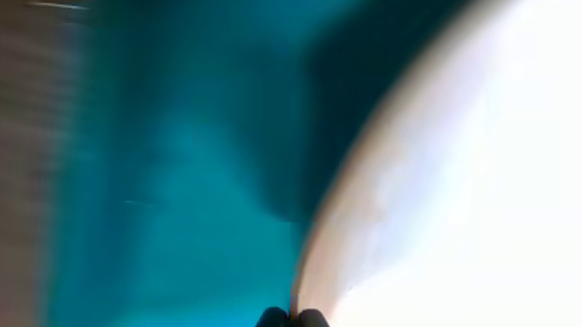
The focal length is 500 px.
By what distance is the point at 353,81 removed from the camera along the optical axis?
0.267 feet

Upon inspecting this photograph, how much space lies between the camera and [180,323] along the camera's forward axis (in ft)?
0.389

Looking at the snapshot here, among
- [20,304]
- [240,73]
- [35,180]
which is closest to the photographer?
[240,73]

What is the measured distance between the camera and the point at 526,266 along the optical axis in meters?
0.106

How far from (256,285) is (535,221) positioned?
60 mm

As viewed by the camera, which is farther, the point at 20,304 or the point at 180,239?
the point at 20,304

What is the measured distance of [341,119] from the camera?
0.281 ft

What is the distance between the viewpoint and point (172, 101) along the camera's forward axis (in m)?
0.083

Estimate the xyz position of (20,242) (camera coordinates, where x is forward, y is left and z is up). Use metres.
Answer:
(0.111, 0.061, -0.018)

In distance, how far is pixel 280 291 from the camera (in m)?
0.111

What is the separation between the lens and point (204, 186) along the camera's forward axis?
94 millimetres

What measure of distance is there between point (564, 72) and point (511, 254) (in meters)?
0.041

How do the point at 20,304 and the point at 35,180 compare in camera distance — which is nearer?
the point at 35,180

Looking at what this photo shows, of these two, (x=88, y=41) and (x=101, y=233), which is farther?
(x=101, y=233)

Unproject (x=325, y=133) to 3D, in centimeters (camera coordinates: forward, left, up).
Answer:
(8.7, -0.6, 0.5)

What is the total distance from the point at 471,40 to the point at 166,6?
0.157 ft

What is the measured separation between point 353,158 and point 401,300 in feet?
0.129

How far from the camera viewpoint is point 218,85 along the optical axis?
81 mm

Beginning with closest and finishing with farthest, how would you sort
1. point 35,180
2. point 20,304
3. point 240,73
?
1. point 240,73
2. point 35,180
3. point 20,304

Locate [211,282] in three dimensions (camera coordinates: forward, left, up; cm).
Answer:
(10.9, 1.7, -2.6)

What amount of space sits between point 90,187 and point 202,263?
2.8 centimetres

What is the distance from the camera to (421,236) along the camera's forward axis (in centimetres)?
10.1

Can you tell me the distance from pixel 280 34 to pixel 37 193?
0.064 meters
